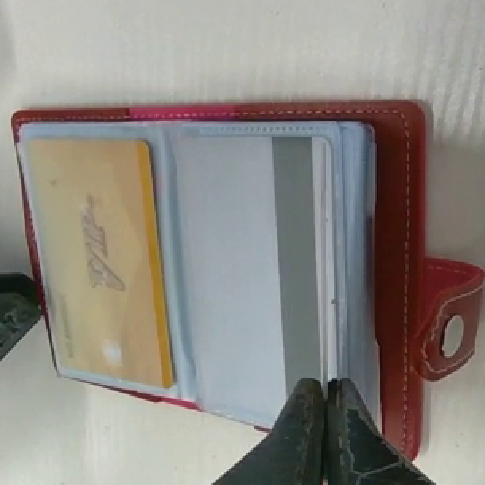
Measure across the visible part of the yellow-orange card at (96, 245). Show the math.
Actual size ~ 8.6 cm
Edge pixels: (85, 138), (110, 377)
Size in pixels = sqrt((110 - 85)**2 + (377 - 138)**2) = 240 px
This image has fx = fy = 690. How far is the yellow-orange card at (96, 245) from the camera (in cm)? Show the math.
Distance from the camera = focal length * actual size / size in pixels = 690 * 8.6 / 240 = 24.7 cm
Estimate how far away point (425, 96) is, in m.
0.176
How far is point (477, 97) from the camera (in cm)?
17.0
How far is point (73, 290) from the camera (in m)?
0.250
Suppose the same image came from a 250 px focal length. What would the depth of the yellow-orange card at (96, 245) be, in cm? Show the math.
Distance from the camera = focal length * actual size / size in pixels = 250 * 8.6 / 240 = 9.0 cm
